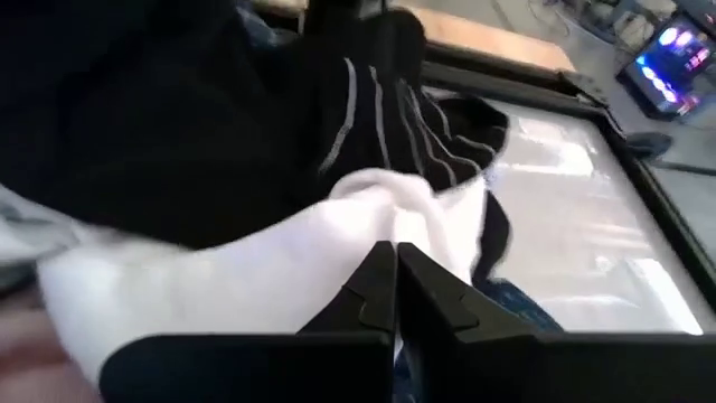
(1) Estimate the camera's range to pixel <247, 131>. Report lengths in millimeters. No need to be exact. Reply in plain English.
Solution: Pixel <247, 131> has a depth from the camera of 160 millimetres.
(2) From the viewpoint of this shot, is pixel <58, 18> under 60 millimetres away?
Solution: No
(3) Pixel <201, 171> to pixel <58, 18>, how far? Report lengths in millimeters. No need to be exact. Reply in plain English.
Solution: Straight-line distance, pixel <201, 171> to pixel <58, 18>: 78 millimetres.
(4) Q: distance between pixel <247, 131> and pixel <181, 169>? Report lengths in millimeters. No need to be exact. Reply in plain English.
Solution: The distance from pixel <247, 131> to pixel <181, 169> is 32 millimetres.
(5) What distance is pixel <606, 55> from the camera at? Report lengths in millimeters. No need to be exact. Reply in plain English.
Solution: The distance between the lens and pixel <606, 55> is 2936 millimetres.
(6) What depth does the camera see pixel <531, 185> at? Report lengths in millimeters. No need to be exact. Reply in plain English.
Solution: The distance from the camera to pixel <531, 185> is 364 millimetres.
(7) How far from pixel <307, 305> is pixel <606, 55>? Report lengths in millimeters. No need to be exact. Reply in plain English.
Solution: Straight-line distance, pixel <606, 55> to pixel <307, 305>: 3684 millimetres.
